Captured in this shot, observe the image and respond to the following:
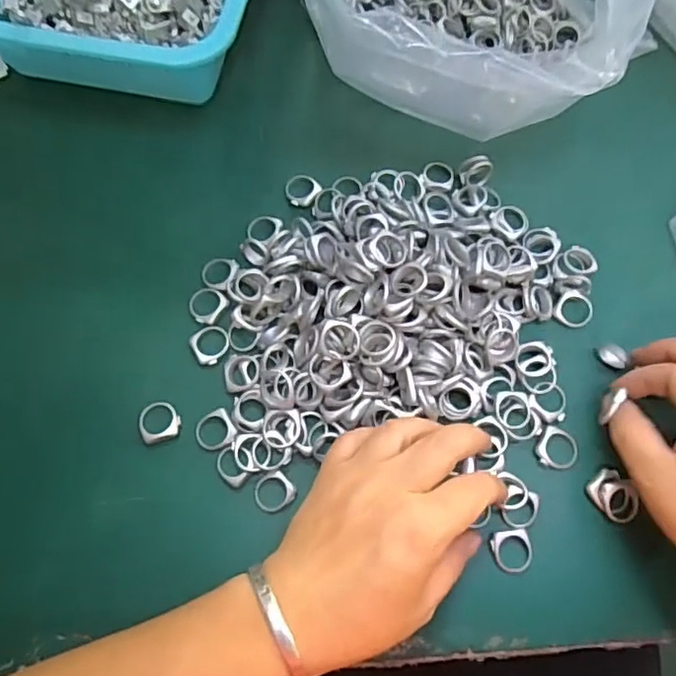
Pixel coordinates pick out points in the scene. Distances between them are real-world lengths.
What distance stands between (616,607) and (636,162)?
0.293m

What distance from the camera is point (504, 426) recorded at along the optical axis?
0.327 metres

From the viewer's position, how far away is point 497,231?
361 mm

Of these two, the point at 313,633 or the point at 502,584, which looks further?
the point at 502,584

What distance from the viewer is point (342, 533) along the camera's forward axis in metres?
0.264

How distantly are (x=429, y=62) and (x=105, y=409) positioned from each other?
0.263 m

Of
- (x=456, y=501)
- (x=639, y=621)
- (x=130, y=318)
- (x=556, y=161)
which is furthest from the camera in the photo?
(x=556, y=161)

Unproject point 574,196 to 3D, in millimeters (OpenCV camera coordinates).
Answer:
(165, -99, 398)

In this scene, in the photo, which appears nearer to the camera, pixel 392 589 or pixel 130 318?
pixel 392 589

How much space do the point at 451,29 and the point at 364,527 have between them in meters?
0.343

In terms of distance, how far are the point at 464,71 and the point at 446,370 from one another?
0.161 meters

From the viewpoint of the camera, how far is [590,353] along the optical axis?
1.151 ft

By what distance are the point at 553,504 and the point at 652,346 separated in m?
0.106

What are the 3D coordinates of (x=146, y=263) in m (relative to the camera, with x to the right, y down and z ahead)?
(-0.121, -0.047, 0.365)

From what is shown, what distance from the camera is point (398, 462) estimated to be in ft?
0.925

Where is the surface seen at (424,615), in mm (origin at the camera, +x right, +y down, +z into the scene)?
(41, 130, 270)

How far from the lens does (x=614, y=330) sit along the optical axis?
35.4cm

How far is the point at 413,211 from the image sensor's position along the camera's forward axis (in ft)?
1.184

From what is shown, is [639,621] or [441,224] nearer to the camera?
[639,621]

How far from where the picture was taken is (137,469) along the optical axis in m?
0.326

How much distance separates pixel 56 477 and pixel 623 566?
0.318 metres

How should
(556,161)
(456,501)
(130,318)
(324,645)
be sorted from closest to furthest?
(324,645), (456,501), (130,318), (556,161)

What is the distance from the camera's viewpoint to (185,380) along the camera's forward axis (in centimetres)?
34.2
